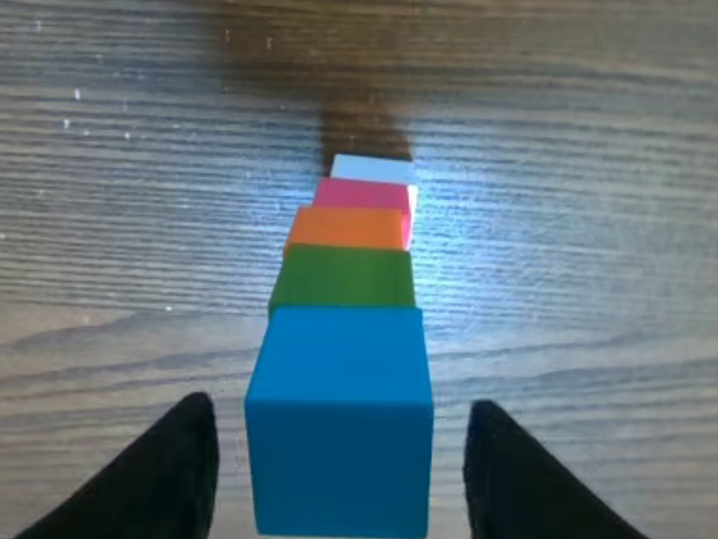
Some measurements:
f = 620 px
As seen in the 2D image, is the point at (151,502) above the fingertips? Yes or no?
No.
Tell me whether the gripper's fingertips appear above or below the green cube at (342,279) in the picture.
Below.
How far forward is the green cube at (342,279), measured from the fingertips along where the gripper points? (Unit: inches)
1.0 in.
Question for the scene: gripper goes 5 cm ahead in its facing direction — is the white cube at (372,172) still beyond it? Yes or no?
Yes.
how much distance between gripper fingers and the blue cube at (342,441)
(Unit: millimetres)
14 mm.
